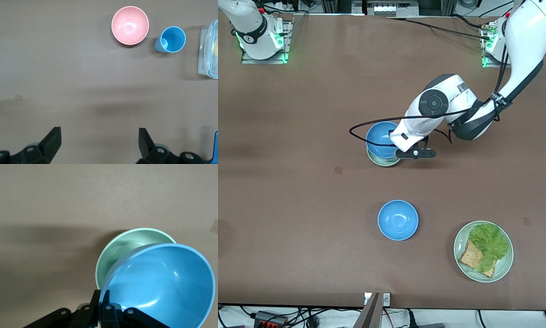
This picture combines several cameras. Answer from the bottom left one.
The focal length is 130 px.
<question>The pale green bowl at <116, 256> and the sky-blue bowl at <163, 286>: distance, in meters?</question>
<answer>0.08 meters</answer>
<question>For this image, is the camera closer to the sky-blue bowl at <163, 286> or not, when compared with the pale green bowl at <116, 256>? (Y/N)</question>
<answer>Y</answer>
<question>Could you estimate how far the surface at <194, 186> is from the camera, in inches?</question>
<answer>9 inches</answer>
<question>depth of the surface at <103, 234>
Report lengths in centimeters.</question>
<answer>23 centimeters</answer>
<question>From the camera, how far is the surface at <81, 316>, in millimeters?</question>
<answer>101 millimeters</answer>
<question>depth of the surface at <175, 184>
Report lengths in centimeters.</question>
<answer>22 centimeters</answer>
